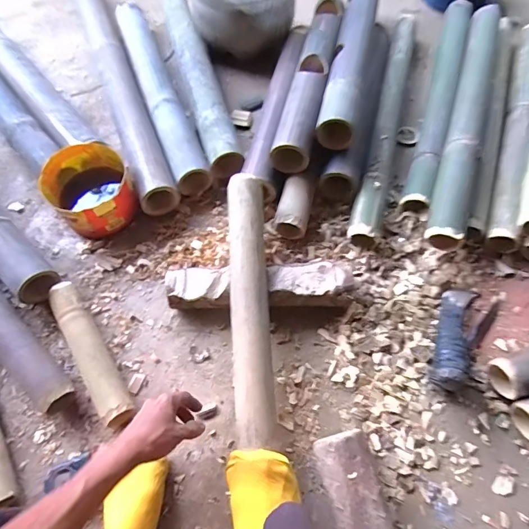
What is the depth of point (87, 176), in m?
0.718
